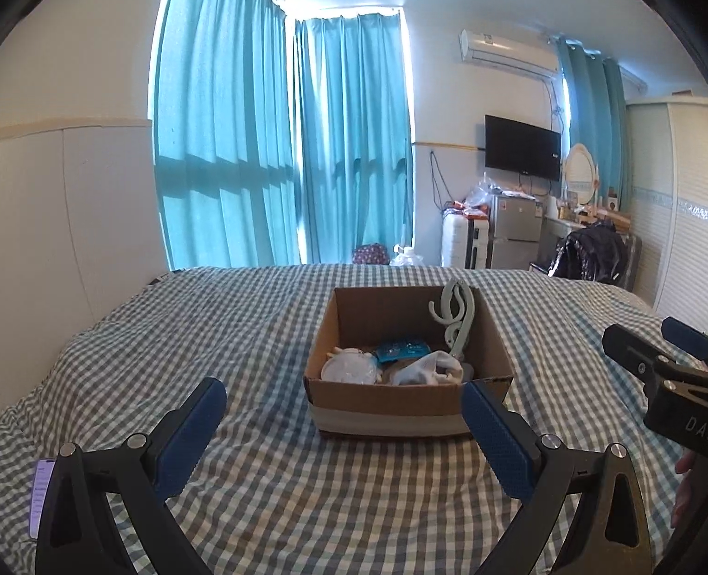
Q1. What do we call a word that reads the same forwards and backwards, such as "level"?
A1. It is called a palindrome.

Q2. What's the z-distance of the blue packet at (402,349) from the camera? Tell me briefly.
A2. It's about 39 cm away.

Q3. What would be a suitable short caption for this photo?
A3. Open box on a checkered bedspread

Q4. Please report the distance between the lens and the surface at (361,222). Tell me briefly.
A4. It's about 244 cm away.

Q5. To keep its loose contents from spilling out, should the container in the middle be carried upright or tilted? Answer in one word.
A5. Upright

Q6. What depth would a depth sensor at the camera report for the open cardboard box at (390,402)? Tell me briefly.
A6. The open cardboard box at (390,402) sits about 26 cm away.

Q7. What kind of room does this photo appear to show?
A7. It appears to show a bedroom.

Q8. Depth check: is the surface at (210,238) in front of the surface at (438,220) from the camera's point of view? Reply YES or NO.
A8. YES

